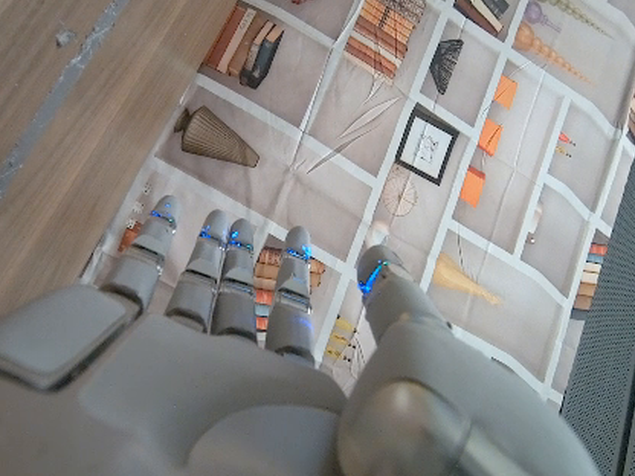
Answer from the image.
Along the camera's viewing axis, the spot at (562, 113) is 77.6 centimeters out.
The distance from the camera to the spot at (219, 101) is 49.6 centimeters.
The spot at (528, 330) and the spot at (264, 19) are 66.3 centimeters apart.
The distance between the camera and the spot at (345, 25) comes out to 60.7 centimeters.
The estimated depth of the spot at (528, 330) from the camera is 68.0 centimeters.
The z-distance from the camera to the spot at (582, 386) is 134.9 centimeters.
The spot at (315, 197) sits 53.5 centimeters from the camera.
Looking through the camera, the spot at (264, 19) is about 54.9 centimeters away.
